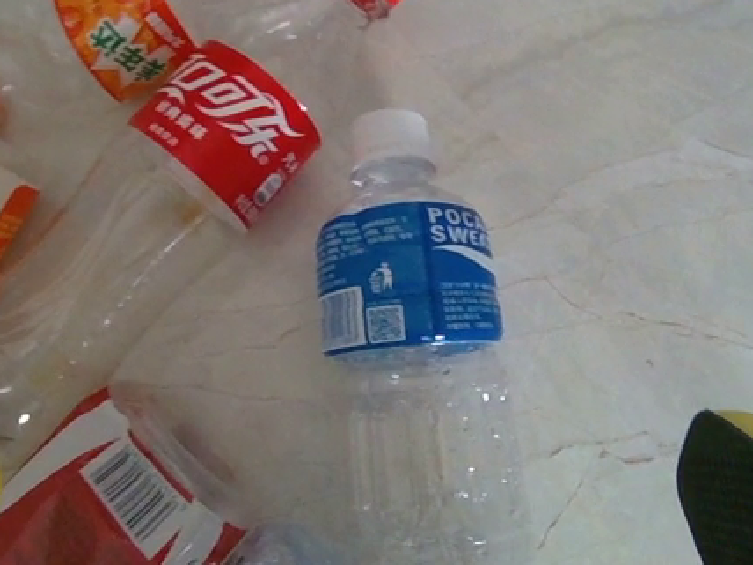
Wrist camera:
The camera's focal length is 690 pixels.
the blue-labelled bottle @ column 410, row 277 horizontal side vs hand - Right.
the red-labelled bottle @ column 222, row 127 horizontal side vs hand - Left.
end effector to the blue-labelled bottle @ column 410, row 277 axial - 12.0 centimeters.
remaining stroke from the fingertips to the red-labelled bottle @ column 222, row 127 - 16.1 centimeters.
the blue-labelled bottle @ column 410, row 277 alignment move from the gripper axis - 2.5 centimeters right; 5.1 centimeters down.
